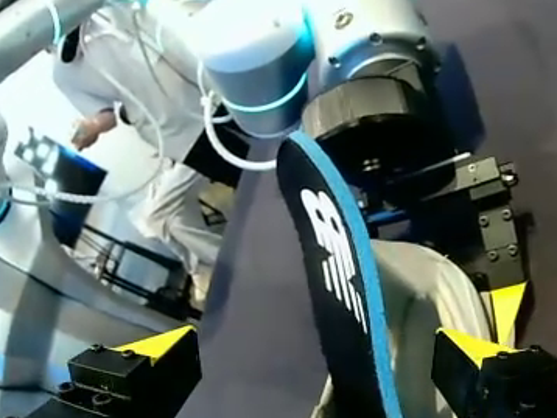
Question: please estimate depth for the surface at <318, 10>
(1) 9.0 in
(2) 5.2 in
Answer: 1

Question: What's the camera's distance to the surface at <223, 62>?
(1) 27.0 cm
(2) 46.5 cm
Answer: 1

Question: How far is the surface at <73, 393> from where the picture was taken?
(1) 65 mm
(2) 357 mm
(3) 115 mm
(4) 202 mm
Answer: 1

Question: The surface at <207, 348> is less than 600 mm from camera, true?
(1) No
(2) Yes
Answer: 2

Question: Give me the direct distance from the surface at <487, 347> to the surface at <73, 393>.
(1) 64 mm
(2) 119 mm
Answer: 2

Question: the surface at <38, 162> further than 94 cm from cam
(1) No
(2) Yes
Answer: 2

